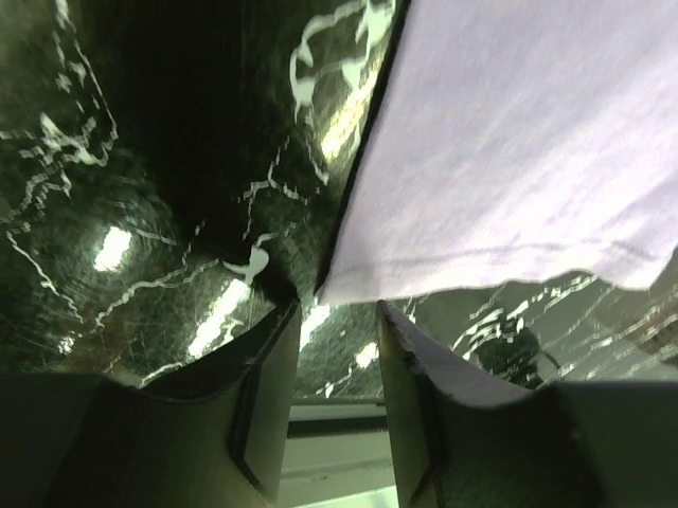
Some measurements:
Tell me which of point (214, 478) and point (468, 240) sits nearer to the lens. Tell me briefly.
Point (214, 478), I think.
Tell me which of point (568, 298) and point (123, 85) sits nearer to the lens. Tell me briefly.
Point (123, 85), I think.
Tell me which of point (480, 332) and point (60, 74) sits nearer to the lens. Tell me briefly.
Point (60, 74), I think.
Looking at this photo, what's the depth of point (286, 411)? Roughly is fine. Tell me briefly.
I'd estimate 13 centimetres.
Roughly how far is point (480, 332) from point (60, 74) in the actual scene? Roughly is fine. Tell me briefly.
My estimate is 21 centimetres.
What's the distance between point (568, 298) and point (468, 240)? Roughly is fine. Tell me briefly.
Looks like 12 centimetres.
